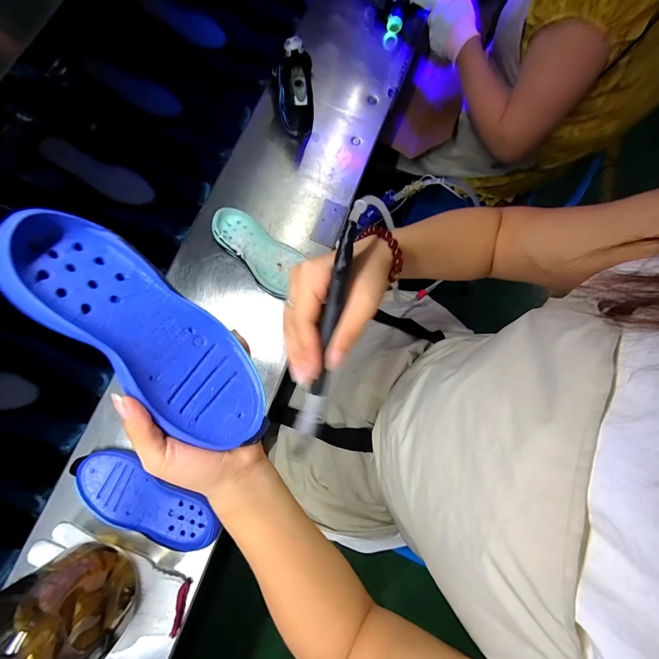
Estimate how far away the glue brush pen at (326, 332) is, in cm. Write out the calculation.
Edge pixels: (355, 203), (301, 451)
Real size parallel to the image plane ≈ 18.4 cm
Size in pixels = √((355 − 301)² + (451 − 203)²) = 254 px
Focal length ≈ 320 px
Depth = focal length × real size ÷ size in pixels = 320 × 18.4 ÷ 254 = 23.2 cm
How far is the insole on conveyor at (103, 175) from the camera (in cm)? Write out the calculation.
Edge pixels: (38, 148), (154, 199)
Real size parallel to the image plane ≈ 22.2 cm
Size in pixels = √((154 − 38)² + (199 − 148)²) = 127 px
Depth = focal length × real size ÷ size in pixels = 320 × 22.2 ÷ 127 = 55.9 cm
